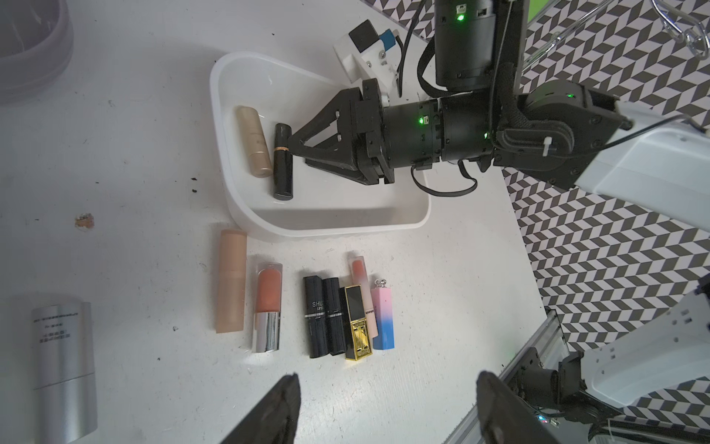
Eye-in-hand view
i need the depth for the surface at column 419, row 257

41.2 cm

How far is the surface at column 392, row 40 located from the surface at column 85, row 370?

37.0 cm

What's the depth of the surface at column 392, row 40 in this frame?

27.0 cm

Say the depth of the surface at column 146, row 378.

18.5 cm

